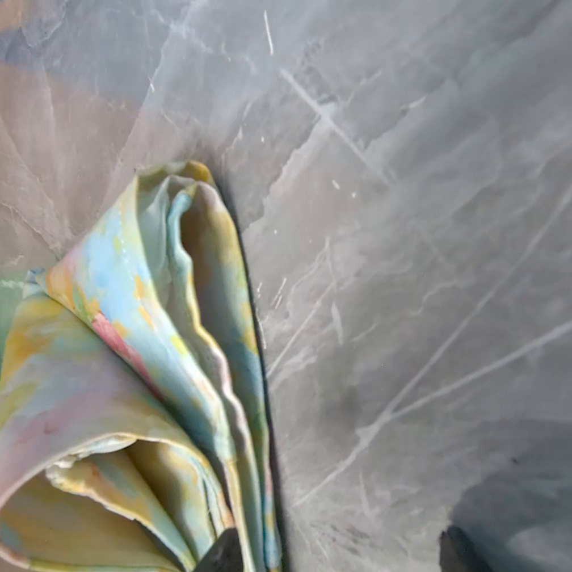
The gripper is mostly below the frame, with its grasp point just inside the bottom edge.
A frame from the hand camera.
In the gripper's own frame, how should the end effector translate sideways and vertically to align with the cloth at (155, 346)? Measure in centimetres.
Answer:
Go 6 centimetres to the left and 2 centimetres up.
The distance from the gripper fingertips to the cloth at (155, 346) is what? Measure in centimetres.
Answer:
9 centimetres in a straight line.
